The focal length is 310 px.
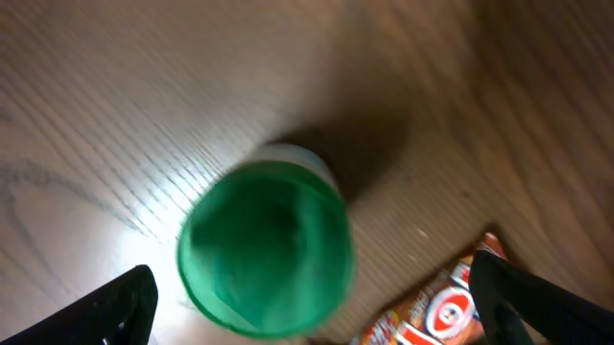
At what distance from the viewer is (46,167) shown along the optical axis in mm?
195

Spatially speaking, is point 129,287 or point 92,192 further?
point 92,192

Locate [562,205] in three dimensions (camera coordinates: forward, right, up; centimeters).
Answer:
(19.3, 16.2, -2.2)

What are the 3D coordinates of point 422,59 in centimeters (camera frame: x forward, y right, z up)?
(17.6, 6.7, 6.3)

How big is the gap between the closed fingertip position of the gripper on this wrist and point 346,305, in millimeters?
133

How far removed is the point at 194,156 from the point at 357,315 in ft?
0.497

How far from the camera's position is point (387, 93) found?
0.592 ft

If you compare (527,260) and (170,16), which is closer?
(170,16)

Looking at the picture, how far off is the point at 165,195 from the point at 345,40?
14.5 centimetres

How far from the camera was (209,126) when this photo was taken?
18.7 cm

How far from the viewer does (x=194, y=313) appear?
0.215 m

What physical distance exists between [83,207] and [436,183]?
0.225 metres

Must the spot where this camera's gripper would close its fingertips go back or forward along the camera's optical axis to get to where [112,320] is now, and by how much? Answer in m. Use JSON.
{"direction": "back", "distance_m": 0.020}

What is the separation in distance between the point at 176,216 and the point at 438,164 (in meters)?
0.168

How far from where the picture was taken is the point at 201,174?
0.635 ft

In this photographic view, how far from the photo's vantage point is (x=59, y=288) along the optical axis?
0.213 m

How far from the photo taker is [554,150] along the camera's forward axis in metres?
0.186

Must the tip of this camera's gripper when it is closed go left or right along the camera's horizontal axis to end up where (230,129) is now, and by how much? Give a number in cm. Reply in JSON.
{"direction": "left", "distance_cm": 4.4}

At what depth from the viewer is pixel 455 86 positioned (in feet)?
0.587

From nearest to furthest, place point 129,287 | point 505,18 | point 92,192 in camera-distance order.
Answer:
point 129,287, point 505,18, point 92,192

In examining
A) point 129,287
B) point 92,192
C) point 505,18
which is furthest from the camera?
point 92,192

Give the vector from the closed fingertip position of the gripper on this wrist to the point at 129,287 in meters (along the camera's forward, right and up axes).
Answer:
(-0.014, -0.046, 0.004)

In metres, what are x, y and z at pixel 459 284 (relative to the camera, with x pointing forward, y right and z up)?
(0.187, 0.093, -0.068)

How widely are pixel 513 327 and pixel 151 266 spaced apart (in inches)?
8.04

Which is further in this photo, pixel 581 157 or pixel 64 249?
pixel 64 249

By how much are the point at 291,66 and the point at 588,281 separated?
0.237 m

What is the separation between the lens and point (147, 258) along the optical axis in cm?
20.7
